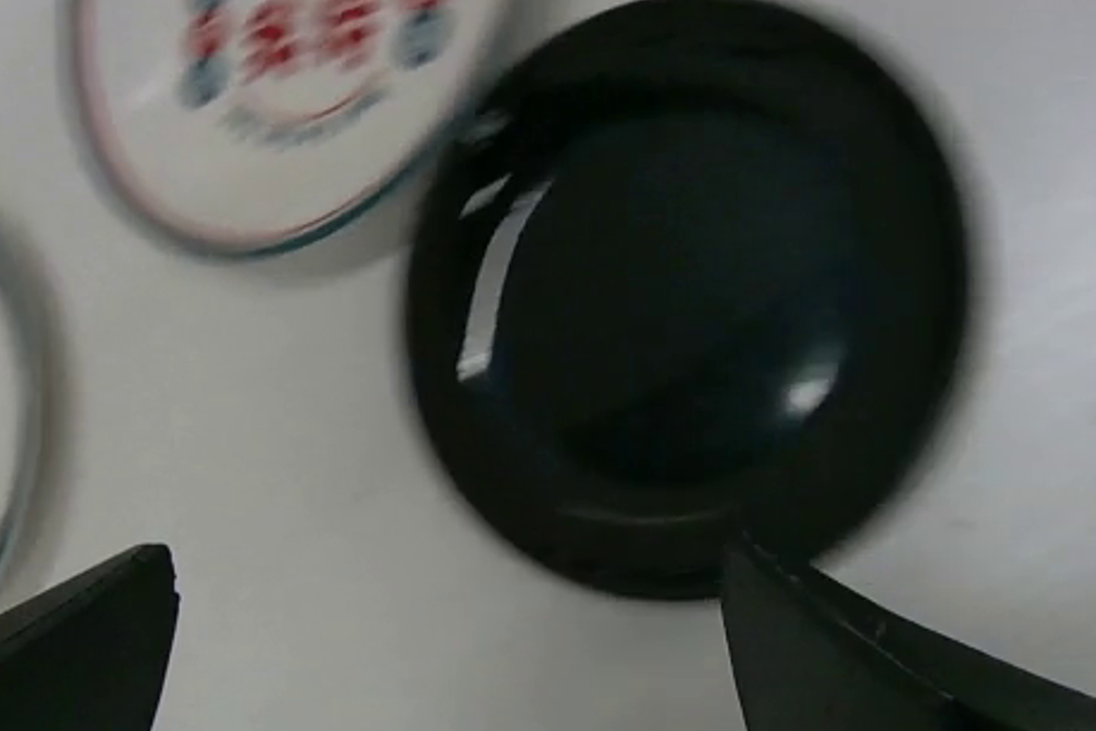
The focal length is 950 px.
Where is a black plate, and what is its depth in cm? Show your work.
Pixel: (691, 275)
Edges: (567, 573), (805, 18)
Size in pixels = √((805 - 567)² + (573 - 18)²) = 604 px
Physical size ≈ 14.6 cm
Depth = focal length · physical size / size in pixels = 950 · 14.6 / 604 = 23.0 cm
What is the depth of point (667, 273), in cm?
24.5
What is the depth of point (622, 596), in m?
0.237
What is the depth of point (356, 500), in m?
0.300
